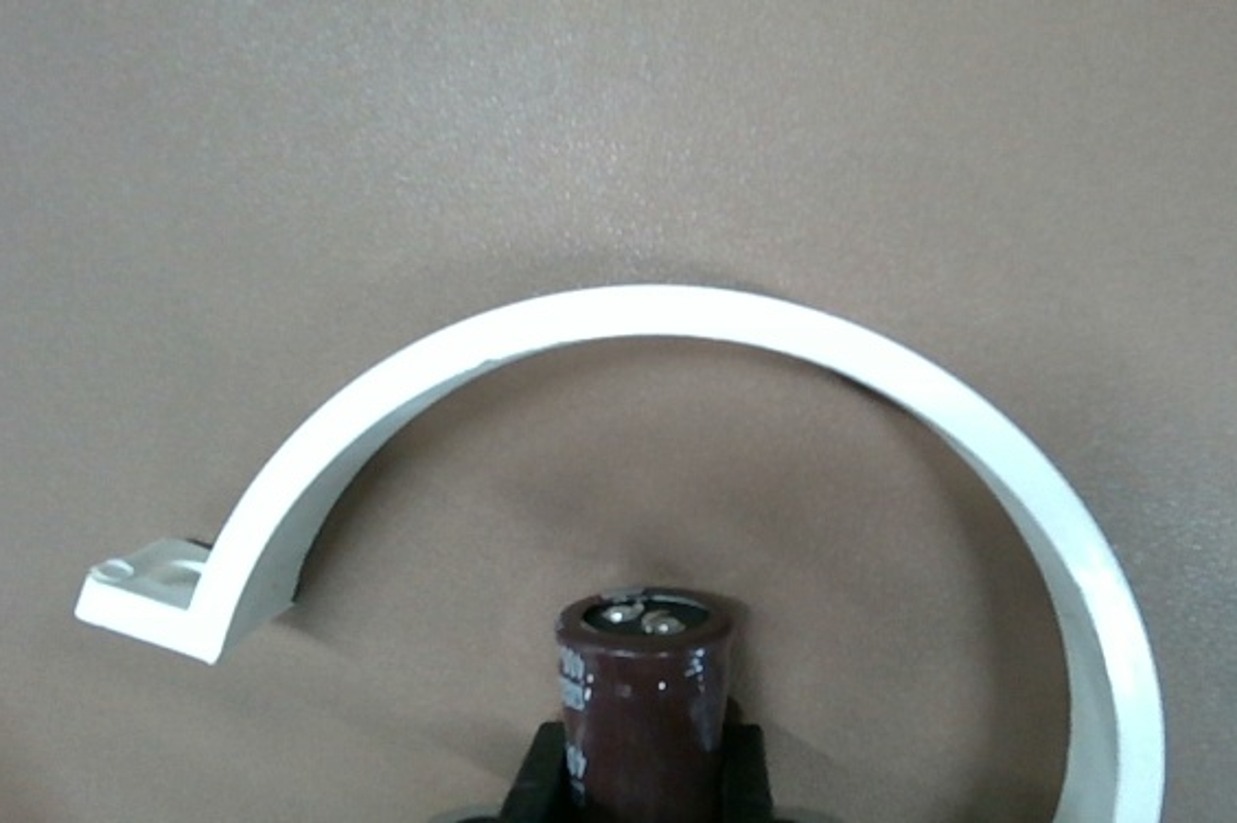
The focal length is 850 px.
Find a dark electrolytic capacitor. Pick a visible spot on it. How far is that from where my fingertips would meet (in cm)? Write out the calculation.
Where the fingertips would meet: pixel (647, 802), depth ≈ 16.4 cm
Dark electrolytic capacitor: pixel (642, 668), depth ≈ 13.1 cm
Forward = object depth - fingertip depth = 13.1 - 16.4 = -3.3 cm
Right of the fingertips ≈ 0.1 cm
Down from the fingertips ≈ -3.3 cm
Straight-line distance = √(forward² + right² + down²) = √((-3.3)² + 0.1² + (-3.3)²) = 4.7 cm
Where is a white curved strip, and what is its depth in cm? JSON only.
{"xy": [191, 598], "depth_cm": 13.8}
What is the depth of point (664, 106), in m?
0.143
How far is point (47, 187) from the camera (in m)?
0.152
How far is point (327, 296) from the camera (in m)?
0.152
